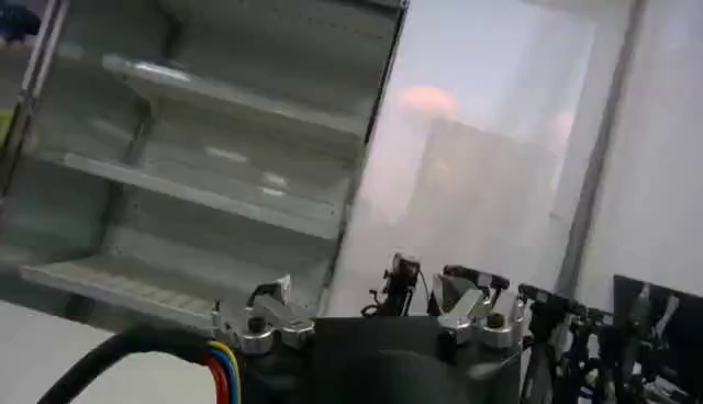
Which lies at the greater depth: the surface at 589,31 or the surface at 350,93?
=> surface at 589,31
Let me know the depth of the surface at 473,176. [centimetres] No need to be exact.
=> 173
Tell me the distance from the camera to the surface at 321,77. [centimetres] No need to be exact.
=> 154
